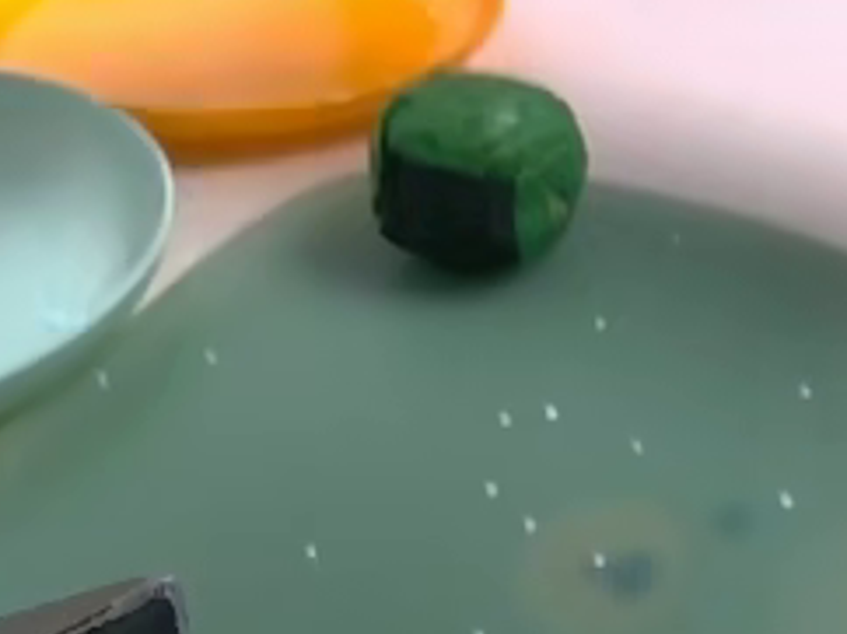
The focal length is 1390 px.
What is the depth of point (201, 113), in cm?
42.3
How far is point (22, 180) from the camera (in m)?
0.406
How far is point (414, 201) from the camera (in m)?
0.360
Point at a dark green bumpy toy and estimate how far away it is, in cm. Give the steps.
Position in the image: (481, 152)
Edge pixels: (372, 173), (586, 173)
Apparent size = 586 - 372 = 214 px
Real size ~ 5.6 cm
Distance from the camera = focal length * real size / apparent size = 1390 * 5.6 / 214 = 36.4 cm
